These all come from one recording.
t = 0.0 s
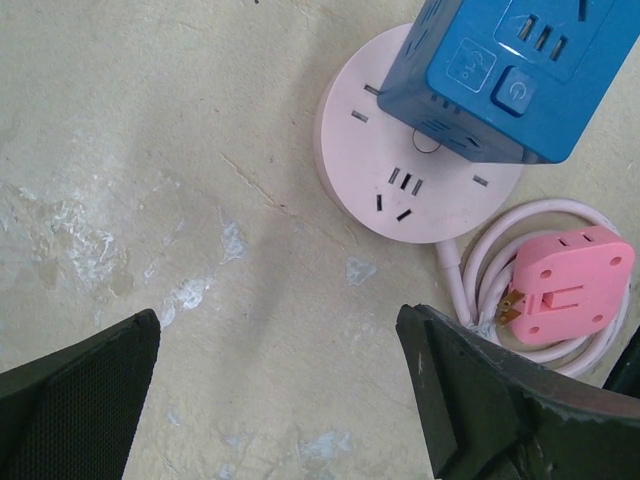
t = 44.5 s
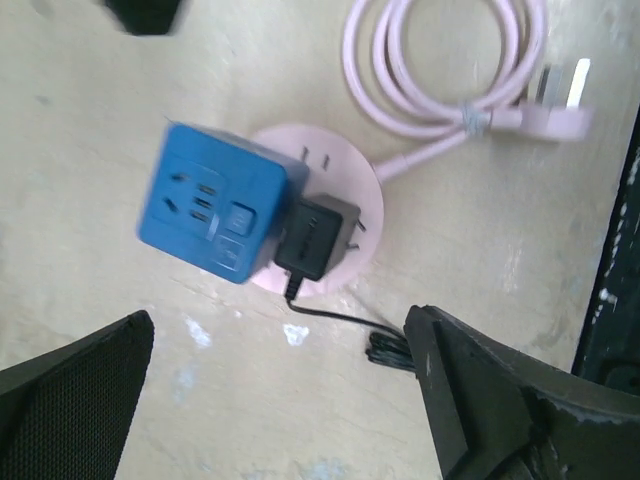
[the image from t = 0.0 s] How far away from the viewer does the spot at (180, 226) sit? 8.7 in
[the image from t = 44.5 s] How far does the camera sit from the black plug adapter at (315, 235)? 7.8 in
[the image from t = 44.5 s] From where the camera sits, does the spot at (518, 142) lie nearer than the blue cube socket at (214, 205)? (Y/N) N
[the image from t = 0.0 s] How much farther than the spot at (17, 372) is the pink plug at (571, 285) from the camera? 5.3 in
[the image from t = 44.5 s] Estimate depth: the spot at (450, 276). 10.8 in
